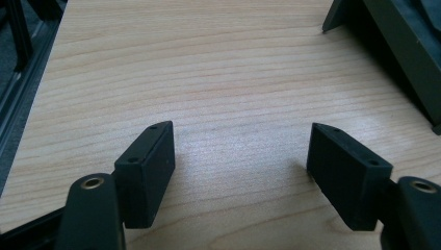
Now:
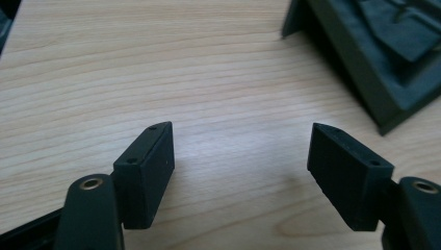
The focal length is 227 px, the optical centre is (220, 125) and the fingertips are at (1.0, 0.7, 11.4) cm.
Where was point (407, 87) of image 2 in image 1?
out of view
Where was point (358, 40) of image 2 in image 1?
[415, 31]
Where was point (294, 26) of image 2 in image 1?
[337, 20]
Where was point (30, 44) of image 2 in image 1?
[78, 36]
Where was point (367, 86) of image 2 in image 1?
[422, 81]
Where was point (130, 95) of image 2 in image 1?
[172, 86]
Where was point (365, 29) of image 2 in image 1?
[421, 21]
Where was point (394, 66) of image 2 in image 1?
out of view
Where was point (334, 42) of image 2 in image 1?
[384, 35]
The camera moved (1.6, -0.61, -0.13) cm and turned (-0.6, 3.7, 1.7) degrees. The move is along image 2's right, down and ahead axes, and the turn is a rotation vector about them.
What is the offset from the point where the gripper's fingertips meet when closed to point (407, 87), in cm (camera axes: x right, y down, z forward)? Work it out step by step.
Match in image 1: out of view, so can't triangulate
Depth ≈ 11.9 cm
Right of the camera = (x - centre x) × depth / focal length = (407 - 220) × 11.9 / 227 = 9.8 cm
Down from the camera = (y - centre y) × depth / focal length = (87 - 125) × 11.9 / 227 = -2.0 cm
Offset = (right, down, depth) - fingertips = (9.8, -2.0, 11.9) - (1.0, 0.7, 11.4) = (8.8, -2.7, 0.5) cm
If I closed now, would that point be between the fingertips? no
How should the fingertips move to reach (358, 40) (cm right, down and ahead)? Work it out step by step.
Match in image 1: (415, 31)
Lens distortion: small
With the camera's turn undone = (415, 31) rotated by (0.6, -3.7, -1.7) degrees = (389, 28)
Disparity in x = 389 - 358 = 31 px
Pixels from centre = 389 - 220 = 169 px
Depth = (focal length × move right - pixels from centre × move ahead) / disparity = (227 × 1.6 - 169 × (-0.13)) / 31 = (363.2 - (-21.97)) / 31 = 385.17 / 31 = 12.4 cm
Right of the camera = (x - centre x) × depth / focal length = (358 - 220) × 12.4 / 227 = 7.5 cm
Down from the camera = (y - centre y) × depth / focal length = (40 - 125) × 12.4 / 227 = -4.6 cm
Offset = (right, down, depth) - fingertips = (7.5, -4.6, 12.4) - (1.0, 0.7, 11.4) = (6.5, -5.3, 1.0) cm
If I closed now, would that point be between the fingertips? no
